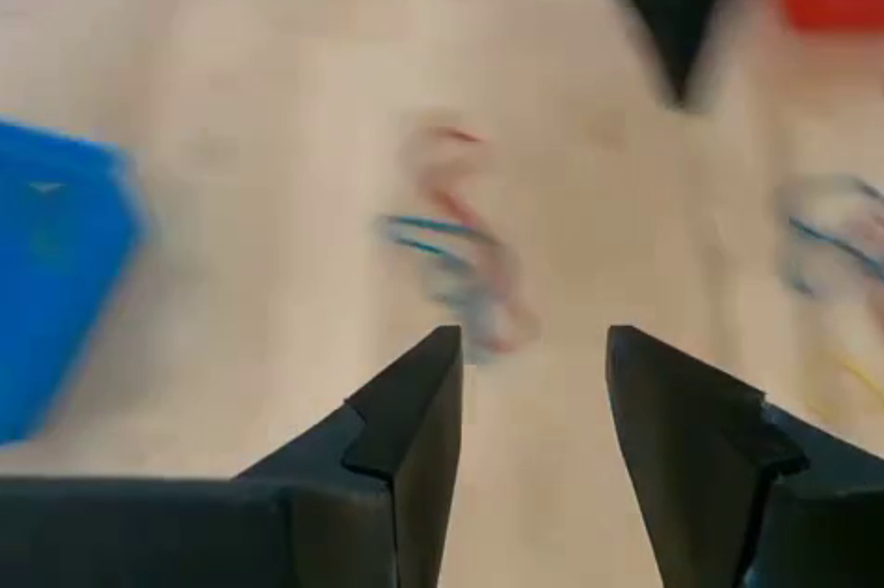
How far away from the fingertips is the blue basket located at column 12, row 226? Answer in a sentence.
Measured at the fingertips, my distance to the blue basket located at column 12, row 226 is 34.6 centimeters.
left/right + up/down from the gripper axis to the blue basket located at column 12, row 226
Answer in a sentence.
To line the gripper up with the blue basket located at column 12, row 226 in its own frame, it should move 26.8 centimeters left and 3.9 centimeters down.
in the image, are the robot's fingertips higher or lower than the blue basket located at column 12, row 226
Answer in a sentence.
The robot's fingertips are lower in the image.
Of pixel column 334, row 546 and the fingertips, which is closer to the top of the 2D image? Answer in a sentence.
The fingertips are nearer the top of the 2D image than pixel column 334, row 546.
